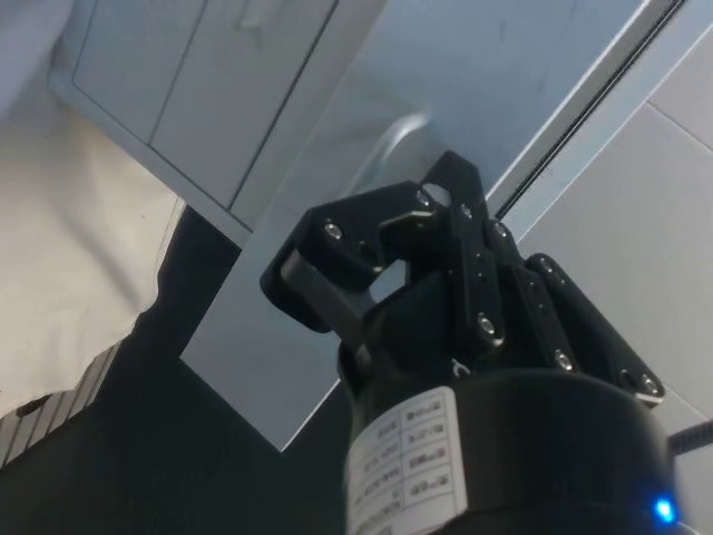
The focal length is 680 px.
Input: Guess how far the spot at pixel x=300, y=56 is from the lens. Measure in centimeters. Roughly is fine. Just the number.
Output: 42
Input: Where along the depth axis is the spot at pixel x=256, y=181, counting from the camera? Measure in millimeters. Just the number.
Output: 469
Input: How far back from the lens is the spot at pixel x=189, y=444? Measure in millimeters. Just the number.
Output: 1159
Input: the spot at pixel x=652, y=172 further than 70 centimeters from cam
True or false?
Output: true
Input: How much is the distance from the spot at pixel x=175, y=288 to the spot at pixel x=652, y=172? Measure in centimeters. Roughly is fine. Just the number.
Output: 84
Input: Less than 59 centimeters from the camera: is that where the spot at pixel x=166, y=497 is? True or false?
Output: false
